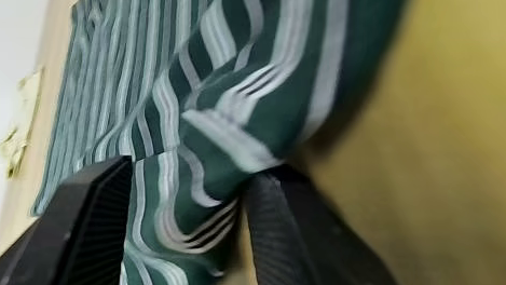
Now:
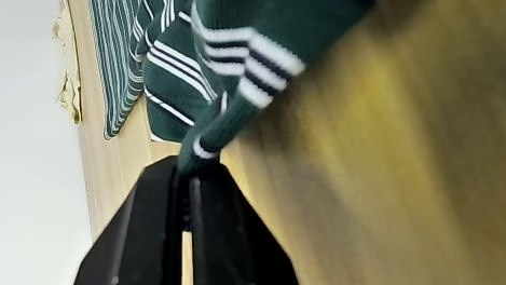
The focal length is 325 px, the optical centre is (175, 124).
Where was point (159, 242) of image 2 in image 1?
on the gripper
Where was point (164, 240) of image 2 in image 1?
on the gripper
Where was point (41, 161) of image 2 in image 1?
out of view
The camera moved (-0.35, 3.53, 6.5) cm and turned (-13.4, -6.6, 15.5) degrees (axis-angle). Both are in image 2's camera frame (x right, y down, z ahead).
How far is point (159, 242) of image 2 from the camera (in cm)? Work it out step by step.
Same point in image 1: it moves with the camera, so can't triangulate
Depth by eye ≈ 6.1 cm
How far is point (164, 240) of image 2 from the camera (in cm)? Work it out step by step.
Same point in image 1: it moves with the camera, so can't triangulate
Depth by eye ≈ 6.2 cm
